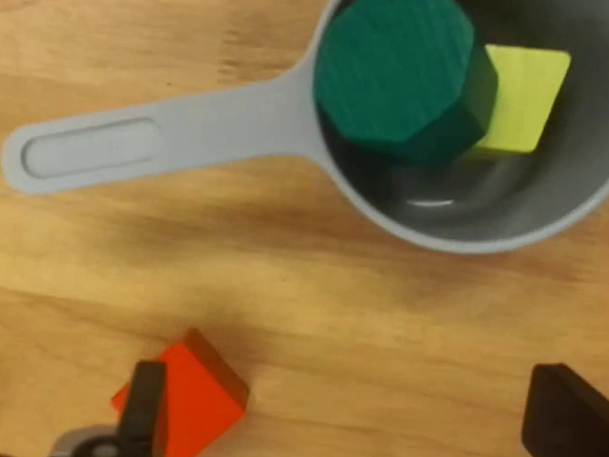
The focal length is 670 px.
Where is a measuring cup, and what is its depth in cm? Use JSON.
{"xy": [582, 158], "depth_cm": 18.5}
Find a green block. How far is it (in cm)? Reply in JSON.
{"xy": [394, 61], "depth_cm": 15.8}
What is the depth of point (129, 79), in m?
0.233
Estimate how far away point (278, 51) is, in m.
0.227
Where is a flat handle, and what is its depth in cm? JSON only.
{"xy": [182, 134], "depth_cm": 17.6}
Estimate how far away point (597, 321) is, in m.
0.229
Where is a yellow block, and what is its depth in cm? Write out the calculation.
Pixel: (526, 93)
Endpoints: (514, 154), (529, 48)
Span in the image = √((529 − 514)² + (154 − 48)²) = 107 px
True span ≈ 2.8 cm
Distance from the camera = focal length × true span / span in the image = 670 × 2.8 / 107 = 17.5 cm
